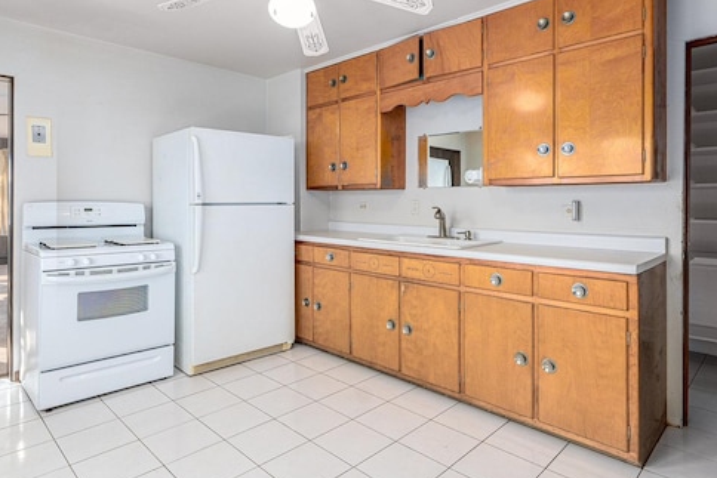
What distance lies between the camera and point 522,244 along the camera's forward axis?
293cm

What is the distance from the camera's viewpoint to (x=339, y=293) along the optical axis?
346 cm

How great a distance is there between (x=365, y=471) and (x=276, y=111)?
10.7 feet

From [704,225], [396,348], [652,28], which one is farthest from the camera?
[704,225]

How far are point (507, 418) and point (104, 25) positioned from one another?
11.5 ft

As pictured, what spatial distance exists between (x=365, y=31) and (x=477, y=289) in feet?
6.33

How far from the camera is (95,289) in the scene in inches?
110

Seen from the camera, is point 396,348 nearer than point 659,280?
No

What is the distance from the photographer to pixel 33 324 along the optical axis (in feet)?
8.96

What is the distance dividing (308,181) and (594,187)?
2281 mm

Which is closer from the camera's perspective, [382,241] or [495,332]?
[495,332]

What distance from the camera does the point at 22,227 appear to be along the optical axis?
2.97 m

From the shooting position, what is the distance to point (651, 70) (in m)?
2.22

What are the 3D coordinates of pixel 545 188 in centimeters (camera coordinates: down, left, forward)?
(-32, -116, 292)

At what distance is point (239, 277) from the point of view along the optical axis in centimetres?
338

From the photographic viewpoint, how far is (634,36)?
225 centimetres

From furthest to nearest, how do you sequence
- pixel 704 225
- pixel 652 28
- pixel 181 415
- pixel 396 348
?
pixel 704 225, pixel 396 348, pixel 181 415, pixel 652 28

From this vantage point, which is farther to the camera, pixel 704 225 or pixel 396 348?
pixel 704 225

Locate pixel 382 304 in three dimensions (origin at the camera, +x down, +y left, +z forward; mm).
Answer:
(432, -159, 3160)

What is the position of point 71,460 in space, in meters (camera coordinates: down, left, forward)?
(1.02, 1.32, 2.15)

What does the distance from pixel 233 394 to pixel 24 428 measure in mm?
1094

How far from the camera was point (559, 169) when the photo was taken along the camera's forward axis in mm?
2561

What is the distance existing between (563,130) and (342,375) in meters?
2.07
